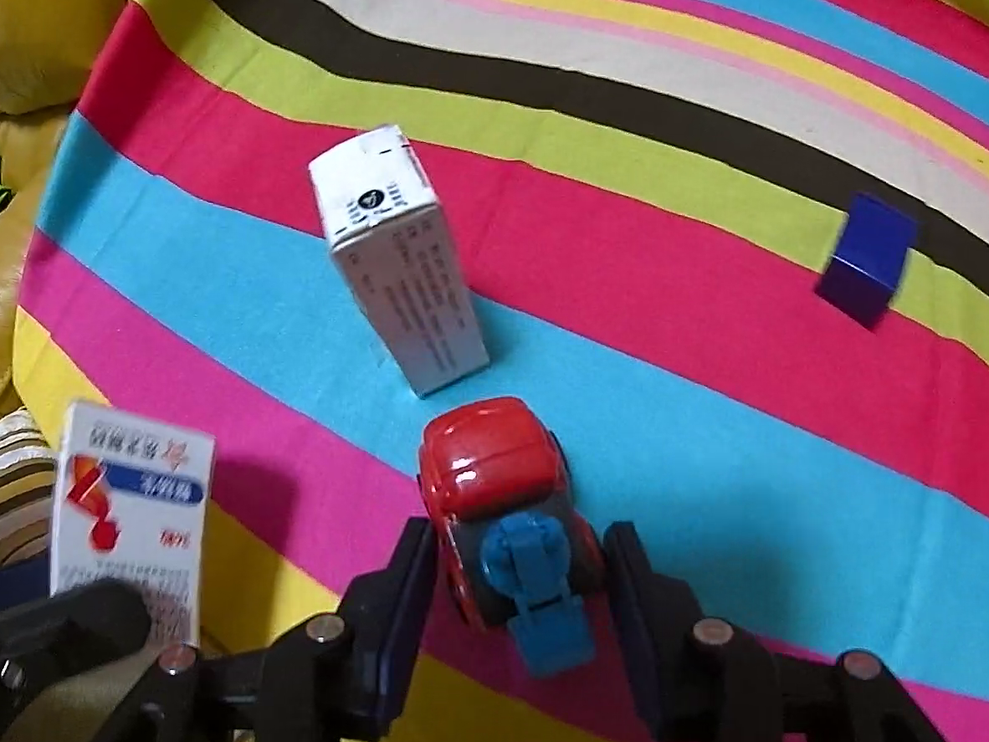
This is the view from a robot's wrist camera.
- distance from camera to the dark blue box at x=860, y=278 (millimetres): 144
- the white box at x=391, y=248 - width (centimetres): 2
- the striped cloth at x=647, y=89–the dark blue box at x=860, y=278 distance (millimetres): 148
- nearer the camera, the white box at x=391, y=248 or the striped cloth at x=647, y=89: white box
